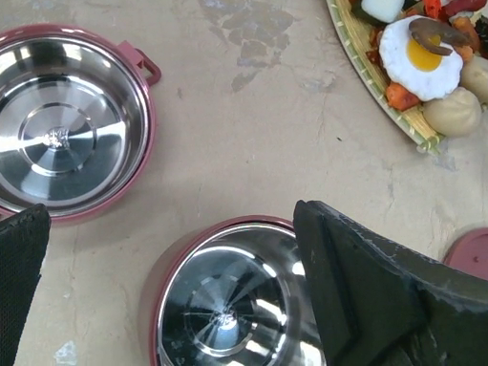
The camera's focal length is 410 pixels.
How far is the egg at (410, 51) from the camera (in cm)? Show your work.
Actual size ≈ 9.3 cm
Opposite edges: (386, 26), (450, 92)
Apparent size = sqrt((450 - 386)^2 + (92 - 26)^2) = 92 px
Distance from the camera = focal length * actual size / apparent size = 410 * 9.3 / 92 = 41.4 cm
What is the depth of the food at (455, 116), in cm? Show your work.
Actual size ≈ 4.4 cm
Opposite edges: (445, 96), (464, 135)
Apparent size = sqrt((464 - 445)^2 + (135 - 96)^2) = 43 px
Distance from the camera = focal length * actual size / apparent size = 410 * 4.4 / 43 = 42.0 cm
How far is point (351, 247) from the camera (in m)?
0.10
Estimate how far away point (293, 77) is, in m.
0.42
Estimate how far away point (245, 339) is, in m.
0.34
